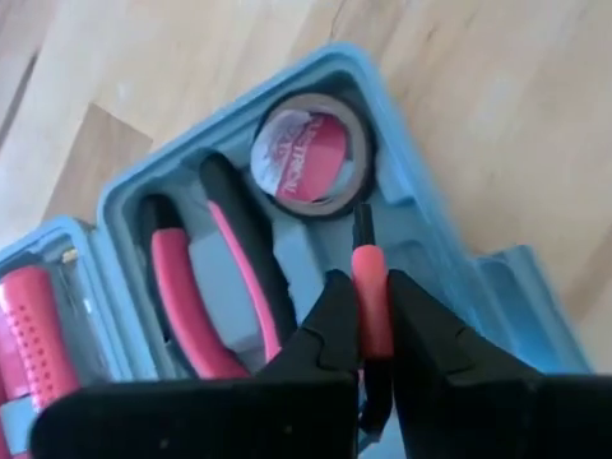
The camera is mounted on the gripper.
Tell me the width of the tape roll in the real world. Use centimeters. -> 4.0 cm
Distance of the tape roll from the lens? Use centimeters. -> 13.7 cm
